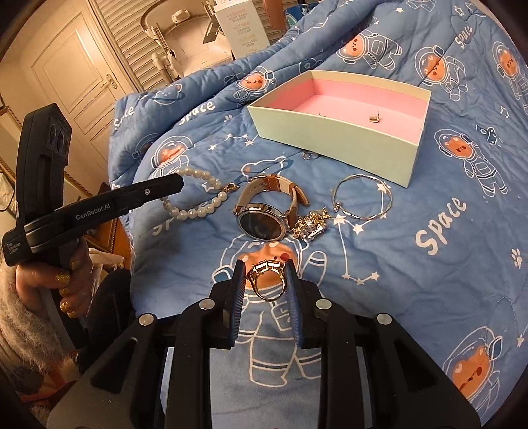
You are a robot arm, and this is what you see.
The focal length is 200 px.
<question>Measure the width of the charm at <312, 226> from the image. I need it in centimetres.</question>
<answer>2.1 cm.</answer>
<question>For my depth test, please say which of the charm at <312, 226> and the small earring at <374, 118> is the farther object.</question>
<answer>The small earring.</answer>
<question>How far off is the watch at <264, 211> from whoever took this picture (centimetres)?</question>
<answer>14.9 cm.</answer>
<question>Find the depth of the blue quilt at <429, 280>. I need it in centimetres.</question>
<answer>10.1 cm.</answer>
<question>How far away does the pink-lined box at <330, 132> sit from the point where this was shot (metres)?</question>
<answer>0.174 m.</answer>
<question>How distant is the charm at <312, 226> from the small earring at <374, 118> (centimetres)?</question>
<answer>18.6 cm.</answer>
